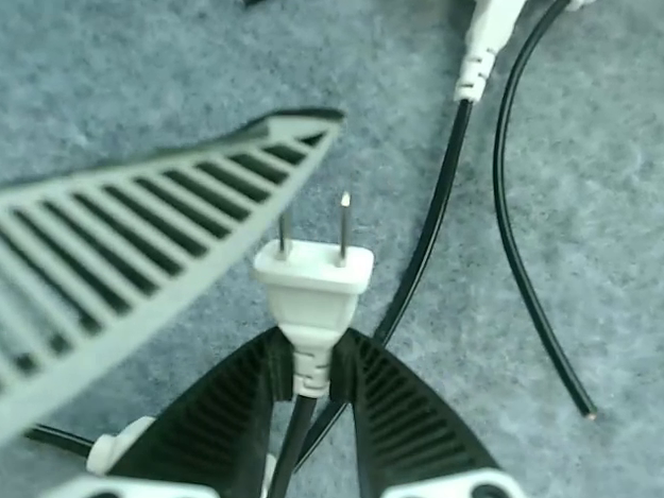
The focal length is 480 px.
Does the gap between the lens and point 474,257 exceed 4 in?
Yep

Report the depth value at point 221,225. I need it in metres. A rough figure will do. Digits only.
0.06

